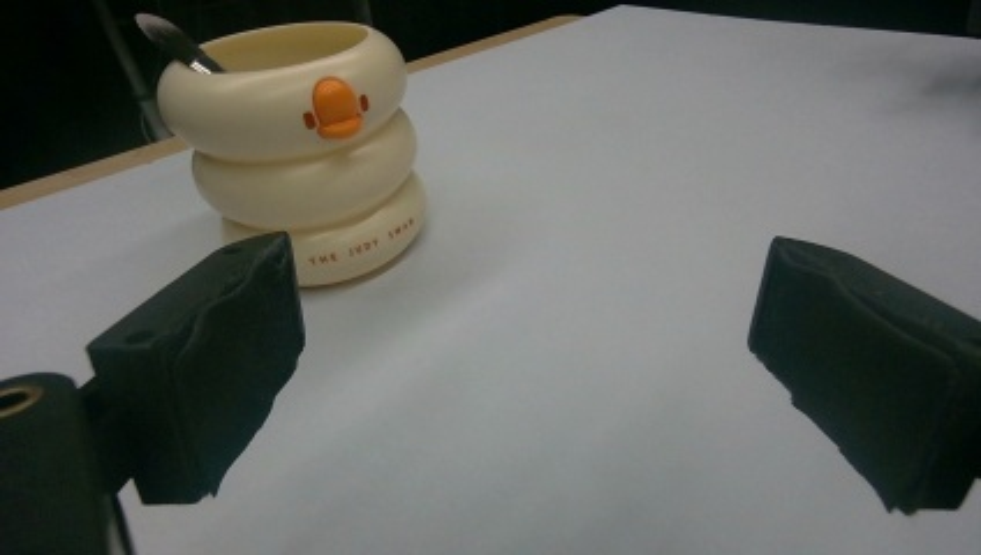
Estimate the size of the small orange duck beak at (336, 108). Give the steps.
True size: about 2.1 cm
Edges: (329, 136), (344, 83)
Size in pixels = sqrt((344 - 329)^2 + (136 - 83)^2) = 55 px
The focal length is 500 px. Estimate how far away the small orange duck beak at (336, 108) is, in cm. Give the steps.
Distance from the camera = focal length * true size / size in pixels = 500 * 2.1 / 55 = 19.1 cm
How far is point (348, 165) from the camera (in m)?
0.207
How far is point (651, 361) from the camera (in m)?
0.193
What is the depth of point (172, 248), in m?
0.278
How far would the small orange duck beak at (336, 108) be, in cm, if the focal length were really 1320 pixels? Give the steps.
Distance from the camera = focal length * true size / size in pixels = 1320 * 2.1 / 55 = 50.4 cm
